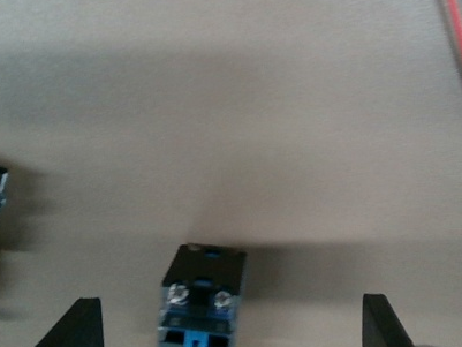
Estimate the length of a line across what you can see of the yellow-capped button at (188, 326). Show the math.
Actual size: about 2.9 cm
Endpoints: (158, 325), (236, 330)
Size in pixels = sqrt((236 - 158)^2 + (330 - 325)^2) = 78 px
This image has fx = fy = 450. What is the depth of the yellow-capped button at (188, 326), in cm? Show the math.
Depth = focal length * actual size / size in pixels = 450 * 2.9 / 78 = 16.7 cm
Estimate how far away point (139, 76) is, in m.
0.18
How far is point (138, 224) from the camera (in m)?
0.19
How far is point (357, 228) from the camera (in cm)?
18.8
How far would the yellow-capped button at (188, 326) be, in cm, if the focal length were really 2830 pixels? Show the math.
Depth = focal length * actual size / size in pixels = 2830 * 2.9 / 78 = 105.2 cm
